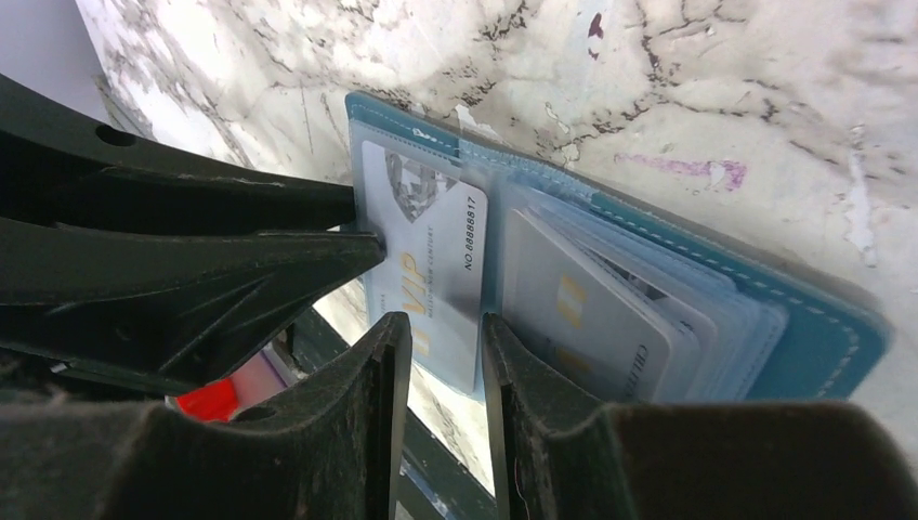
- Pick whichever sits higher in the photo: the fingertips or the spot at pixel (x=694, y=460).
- The fingertips
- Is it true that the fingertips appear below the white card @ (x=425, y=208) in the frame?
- Yes
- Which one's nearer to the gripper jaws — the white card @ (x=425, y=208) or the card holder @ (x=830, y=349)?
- The white card
